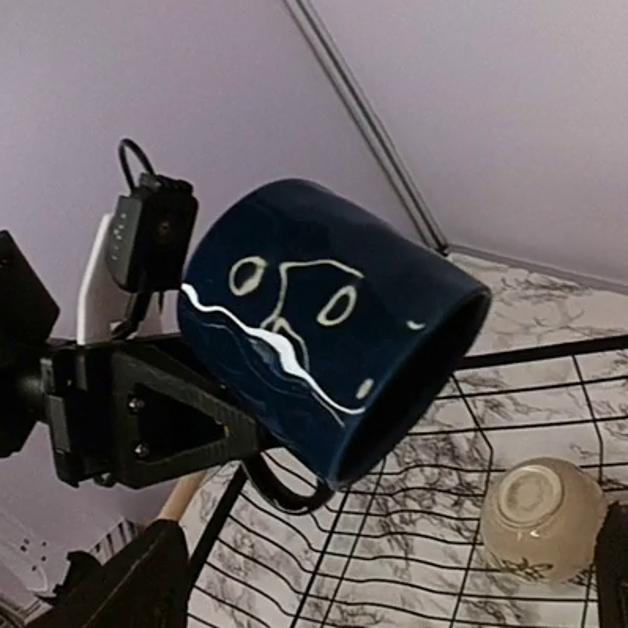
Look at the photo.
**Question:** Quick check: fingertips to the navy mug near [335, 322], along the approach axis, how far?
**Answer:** ~7.8 cm.

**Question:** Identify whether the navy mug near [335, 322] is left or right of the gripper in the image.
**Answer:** Left.

